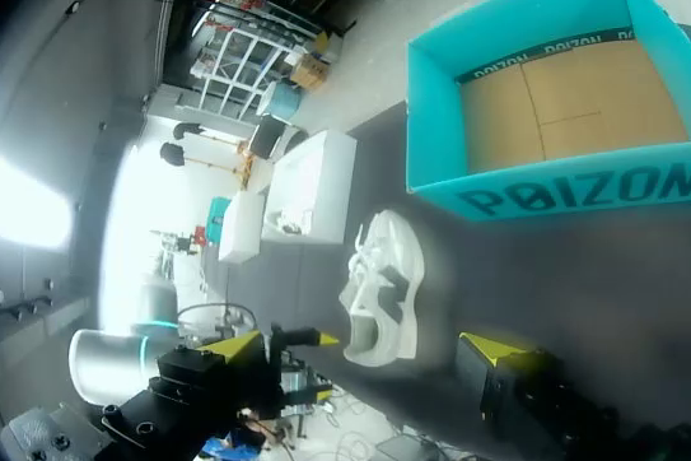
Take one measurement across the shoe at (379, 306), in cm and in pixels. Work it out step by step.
Physical span ≈ 27.7 cm
Edges: (374, 365), (389, 210)
Apparent span = √((389 - 374)² + (365 - 210)²) = 156 px
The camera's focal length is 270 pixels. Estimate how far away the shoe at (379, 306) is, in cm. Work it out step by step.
Depth = focal length · physical span / apparent span = 270 · 27.7 / 156 = 47.9 cm
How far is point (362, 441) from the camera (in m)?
1.490
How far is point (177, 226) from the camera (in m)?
3.665
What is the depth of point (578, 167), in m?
0.175
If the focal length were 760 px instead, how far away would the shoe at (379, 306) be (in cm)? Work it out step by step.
Depth = focal length · physical span / apparent span = 760 · 27.7 / 156 = 134.9 cm
